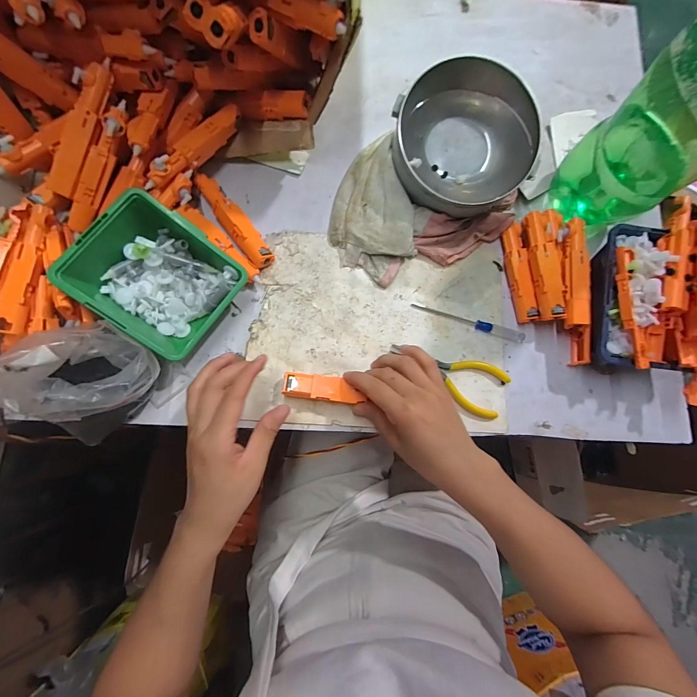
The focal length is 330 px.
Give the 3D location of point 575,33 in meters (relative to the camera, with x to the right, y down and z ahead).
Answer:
(0.301, -0.416, 0.433)

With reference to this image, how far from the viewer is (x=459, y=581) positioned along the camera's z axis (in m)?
0.382

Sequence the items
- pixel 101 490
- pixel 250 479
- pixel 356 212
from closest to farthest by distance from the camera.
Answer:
pixel 250 479
pixel 356 212
pixel 101 490

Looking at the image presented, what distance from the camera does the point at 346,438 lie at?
46.5cm

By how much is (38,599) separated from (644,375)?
115.2 centimetres

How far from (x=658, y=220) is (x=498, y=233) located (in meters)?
0.193

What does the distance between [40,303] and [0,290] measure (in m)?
0.026

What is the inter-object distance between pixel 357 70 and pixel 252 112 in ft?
0.516

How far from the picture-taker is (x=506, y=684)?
0.229 meters

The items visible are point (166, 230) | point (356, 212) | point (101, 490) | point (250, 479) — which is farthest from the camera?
point (101, 490)

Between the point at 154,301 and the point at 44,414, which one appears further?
the point at 154,301

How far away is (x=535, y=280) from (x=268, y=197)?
309 mm

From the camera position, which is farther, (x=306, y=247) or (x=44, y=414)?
(x=306, y=247)

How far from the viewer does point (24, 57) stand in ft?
0.922

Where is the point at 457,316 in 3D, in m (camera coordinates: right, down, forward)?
(0.123, -0.036, 0.367)

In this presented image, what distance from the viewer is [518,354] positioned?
1.192 ft

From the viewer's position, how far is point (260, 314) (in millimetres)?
346

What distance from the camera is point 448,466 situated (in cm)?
26.6

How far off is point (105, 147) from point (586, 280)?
49.1cm

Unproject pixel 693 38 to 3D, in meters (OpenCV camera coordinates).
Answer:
(0.254, -0.228, 0.241)

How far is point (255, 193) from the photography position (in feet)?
1.221

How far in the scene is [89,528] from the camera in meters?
0.827

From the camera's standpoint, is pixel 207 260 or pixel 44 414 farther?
pixel 207 260
